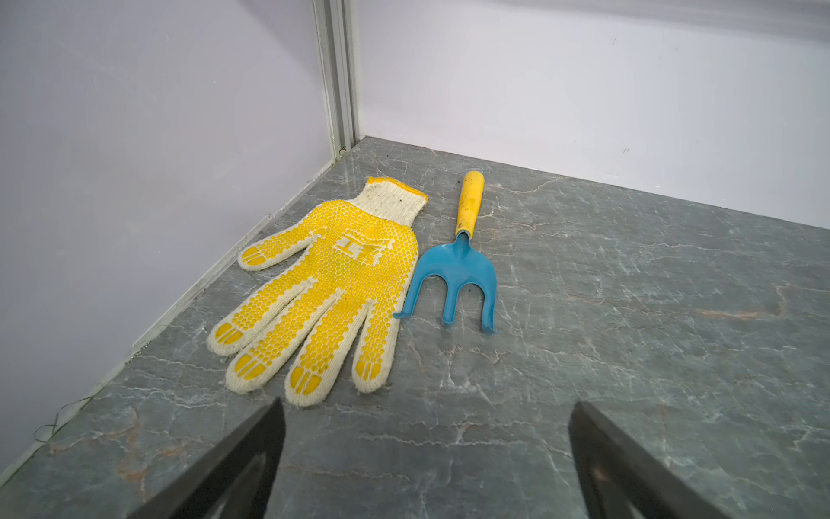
Measured from the camera, the blue hand rake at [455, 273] is 26 centimeters away.
The yellow dotted glove lies roughly 17 centimeters from the fingertips.
The left/right displacement of the blue hand rake relative to the tool tip is 3 centimeters right.
